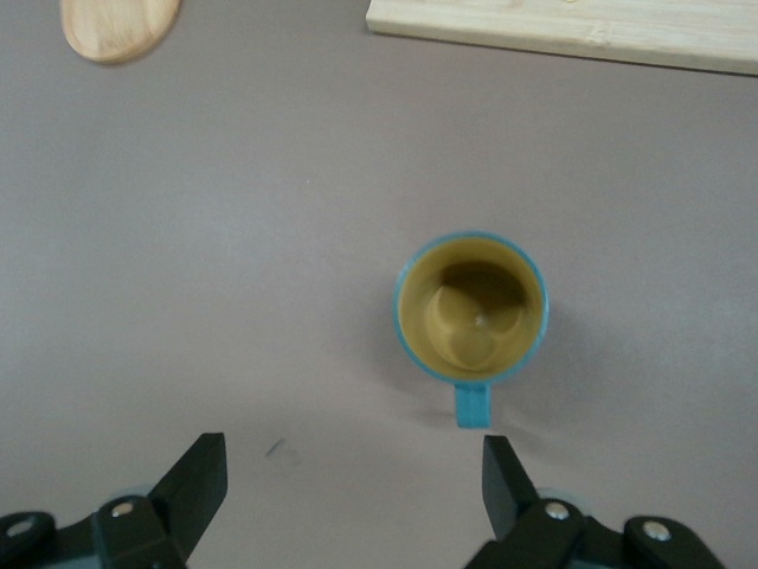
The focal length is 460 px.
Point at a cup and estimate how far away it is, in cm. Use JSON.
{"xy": [473, 308], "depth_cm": 32.8}
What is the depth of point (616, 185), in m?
0.331
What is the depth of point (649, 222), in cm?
32.2
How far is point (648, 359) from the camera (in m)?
0.307
